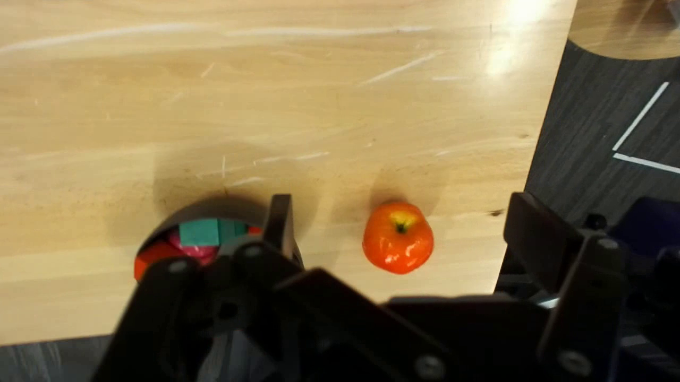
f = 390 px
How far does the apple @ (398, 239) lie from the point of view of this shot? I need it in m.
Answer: 0.414 m.
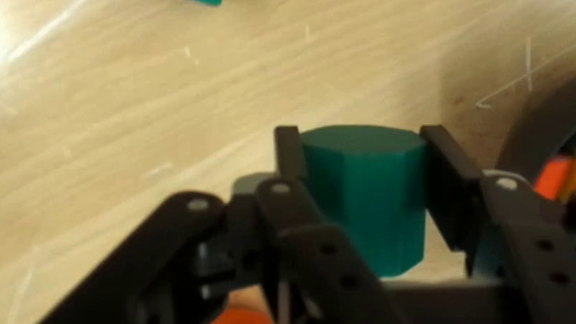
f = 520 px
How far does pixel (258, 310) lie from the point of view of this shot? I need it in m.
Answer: 0.302 m.
